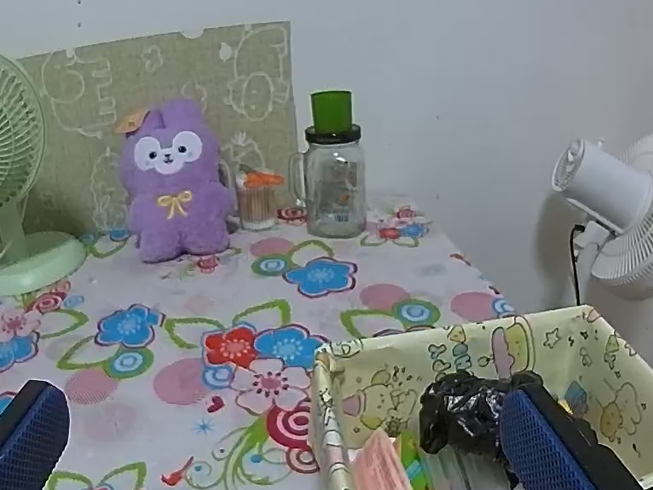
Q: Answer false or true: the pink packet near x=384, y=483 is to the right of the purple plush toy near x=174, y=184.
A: True.
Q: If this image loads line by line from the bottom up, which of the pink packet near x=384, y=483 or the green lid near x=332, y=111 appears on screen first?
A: The pink packet.
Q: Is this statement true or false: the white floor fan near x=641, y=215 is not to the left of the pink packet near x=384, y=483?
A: True.
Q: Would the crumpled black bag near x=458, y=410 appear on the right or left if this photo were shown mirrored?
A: Left.
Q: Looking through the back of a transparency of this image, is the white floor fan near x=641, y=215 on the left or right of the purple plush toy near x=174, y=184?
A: Left.
